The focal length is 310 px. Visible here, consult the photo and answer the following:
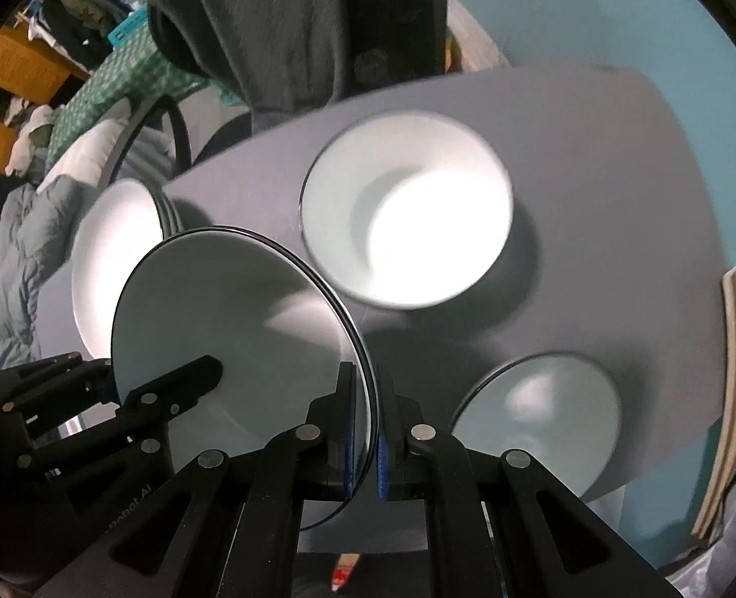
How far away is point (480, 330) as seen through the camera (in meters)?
0.237

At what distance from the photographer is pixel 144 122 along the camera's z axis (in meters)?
0.376

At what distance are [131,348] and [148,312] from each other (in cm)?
2.4

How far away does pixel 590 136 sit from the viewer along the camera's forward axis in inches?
8.43

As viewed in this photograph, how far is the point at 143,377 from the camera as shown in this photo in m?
0.139

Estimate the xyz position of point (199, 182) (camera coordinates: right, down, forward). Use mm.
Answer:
(-183, -127, 284)

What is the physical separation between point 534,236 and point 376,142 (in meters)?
0.149

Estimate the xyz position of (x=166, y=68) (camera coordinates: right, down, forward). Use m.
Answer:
(-0.930, -1.077, 0.902)

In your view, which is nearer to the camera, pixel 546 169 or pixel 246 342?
pixel 246 342

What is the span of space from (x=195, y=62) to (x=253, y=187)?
1.180 feet

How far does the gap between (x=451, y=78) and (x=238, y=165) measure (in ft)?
0.758

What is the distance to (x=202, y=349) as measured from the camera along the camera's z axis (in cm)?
15.6

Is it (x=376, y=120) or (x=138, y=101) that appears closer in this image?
(x=376, y=120)

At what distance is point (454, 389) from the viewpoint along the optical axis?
0.239m

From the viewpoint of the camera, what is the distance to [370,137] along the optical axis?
21.5 cm

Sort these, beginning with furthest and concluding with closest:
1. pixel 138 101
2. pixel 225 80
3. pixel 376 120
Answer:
pixel 138 101, pixel 225 80, pixel 376 120

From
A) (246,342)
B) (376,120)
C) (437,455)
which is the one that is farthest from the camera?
(376,120)

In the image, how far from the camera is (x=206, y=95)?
109.4cm

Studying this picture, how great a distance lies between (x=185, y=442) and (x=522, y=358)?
24.5cm

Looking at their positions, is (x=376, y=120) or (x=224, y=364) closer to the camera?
(x=224, y=364)

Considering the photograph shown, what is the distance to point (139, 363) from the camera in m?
0.136

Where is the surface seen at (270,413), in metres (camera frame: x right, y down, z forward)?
(-0.054, 0.064, 0.157)

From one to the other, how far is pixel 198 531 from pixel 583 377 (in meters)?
0.273
